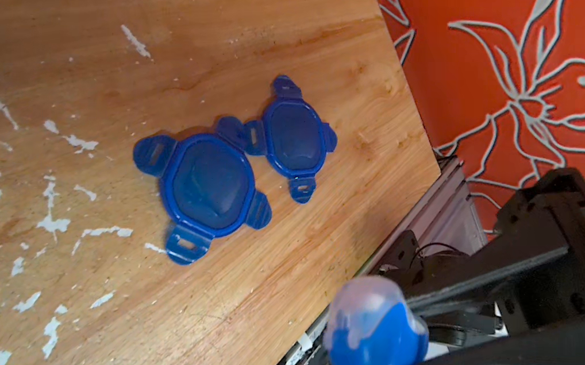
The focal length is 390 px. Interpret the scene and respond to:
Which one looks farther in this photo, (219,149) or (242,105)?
(242,105)

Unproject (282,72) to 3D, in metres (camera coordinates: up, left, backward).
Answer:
(0.115, 0.007, -0.437)

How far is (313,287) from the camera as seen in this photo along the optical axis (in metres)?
0.422

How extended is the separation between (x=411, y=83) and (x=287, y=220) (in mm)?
396

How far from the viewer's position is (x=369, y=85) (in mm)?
536

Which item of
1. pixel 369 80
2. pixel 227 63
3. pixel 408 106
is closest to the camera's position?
pixel 227 63

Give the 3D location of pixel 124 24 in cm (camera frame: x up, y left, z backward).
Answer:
(12.0, 13.1, -34.0)

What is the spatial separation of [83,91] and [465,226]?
58.8cm

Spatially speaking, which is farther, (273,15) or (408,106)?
(408,106)

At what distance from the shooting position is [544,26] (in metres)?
0.496

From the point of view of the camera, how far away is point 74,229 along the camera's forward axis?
298mm

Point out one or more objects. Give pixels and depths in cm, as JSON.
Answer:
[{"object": "larger lid", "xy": [210, 187], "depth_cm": 35.7}, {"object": "smaller lid", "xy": [296, 136], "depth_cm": 42.9}]

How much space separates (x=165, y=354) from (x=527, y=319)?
0.264 meters

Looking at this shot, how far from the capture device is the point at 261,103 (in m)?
0.413

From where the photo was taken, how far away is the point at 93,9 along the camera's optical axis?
327mm

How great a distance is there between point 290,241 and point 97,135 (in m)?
0.193

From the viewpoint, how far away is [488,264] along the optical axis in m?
0.160

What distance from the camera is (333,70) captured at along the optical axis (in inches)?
19.35
